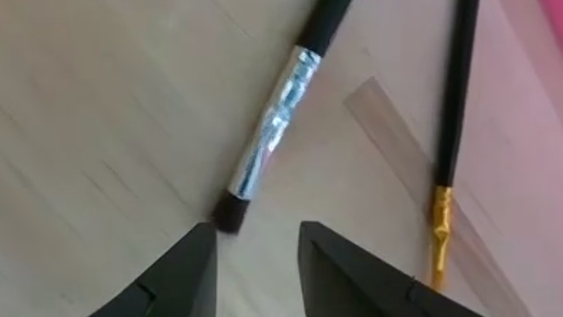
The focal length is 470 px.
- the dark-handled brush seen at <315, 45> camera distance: 12 centimetres
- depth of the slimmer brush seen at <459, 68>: 14 centimetres
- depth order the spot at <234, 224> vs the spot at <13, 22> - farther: The spot at <234, 224>
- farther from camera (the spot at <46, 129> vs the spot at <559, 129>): The spot at <559, 129>
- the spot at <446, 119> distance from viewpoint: 14 centimetres
